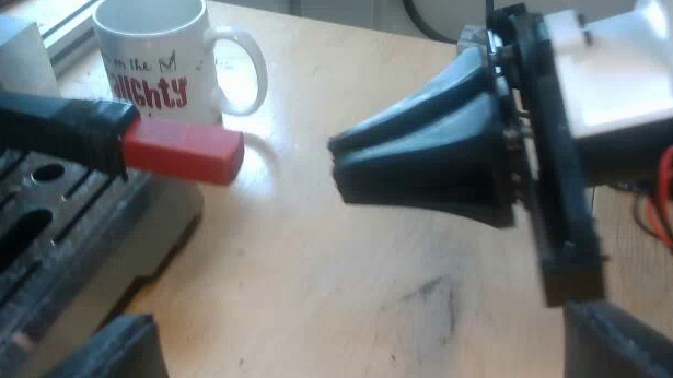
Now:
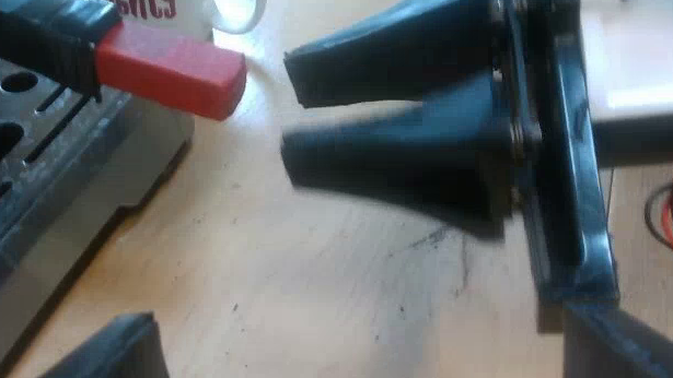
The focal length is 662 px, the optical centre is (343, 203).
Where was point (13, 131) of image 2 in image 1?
[43, 215]
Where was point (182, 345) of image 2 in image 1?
out of view
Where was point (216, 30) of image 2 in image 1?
[224, 113]
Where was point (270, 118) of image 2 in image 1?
[273, 189]
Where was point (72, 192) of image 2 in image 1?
[95, 266]
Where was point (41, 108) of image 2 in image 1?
[67, 194]
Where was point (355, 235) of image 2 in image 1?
[350, 292]
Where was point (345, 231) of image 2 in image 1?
[341, 288]
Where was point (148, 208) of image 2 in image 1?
[163, 276]
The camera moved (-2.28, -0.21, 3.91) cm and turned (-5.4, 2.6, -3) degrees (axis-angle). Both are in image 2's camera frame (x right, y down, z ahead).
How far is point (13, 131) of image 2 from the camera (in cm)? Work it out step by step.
In image 1: (43, 215)
Lens distortion: small
With the camera's turn undone = (43, 215) rotated by (5.4, -2.6, 3) degrees = (6, 135)
Parallax in x = 6 - 13 = -7 px, too small to triangulate
Depth by eye ≈ 33.4 cm
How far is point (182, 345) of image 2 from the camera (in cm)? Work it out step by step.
In image 1: out of view, so can't triangulate
Depth by eye ≈ 31.8 cm
